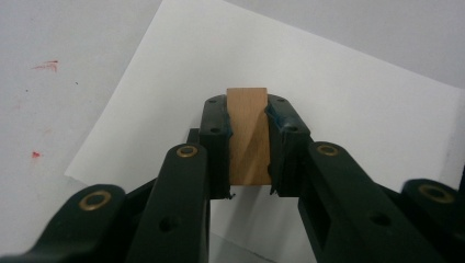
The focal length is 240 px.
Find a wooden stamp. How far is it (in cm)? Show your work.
Location: (249, 136)
Endpoints: (246, 88), (250, 185)
Size in the image = sqrt((250 - 246)^2 + (185 - 88)^2) = 97 px
Physical size ≈ 3.9 cm
Depth = focal length * physical size / size in the image = 240 * 3.9 / 97 = 9.6 cm
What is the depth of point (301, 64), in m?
0.11
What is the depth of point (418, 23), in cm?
11.4
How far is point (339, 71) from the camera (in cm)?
11.2
